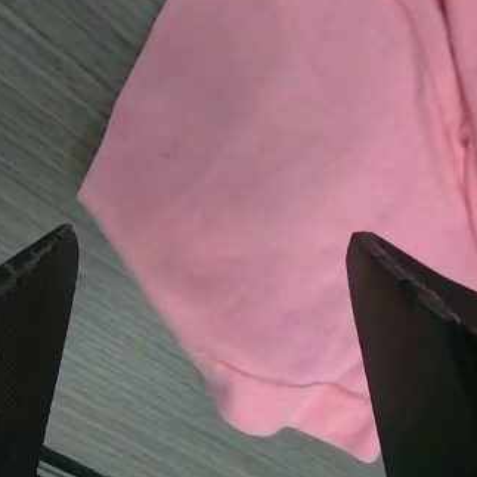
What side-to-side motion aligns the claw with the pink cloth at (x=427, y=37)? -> Something like 2.9 inches right.
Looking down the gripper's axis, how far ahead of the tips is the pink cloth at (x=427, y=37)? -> 3.3 inches in the pointing direction.
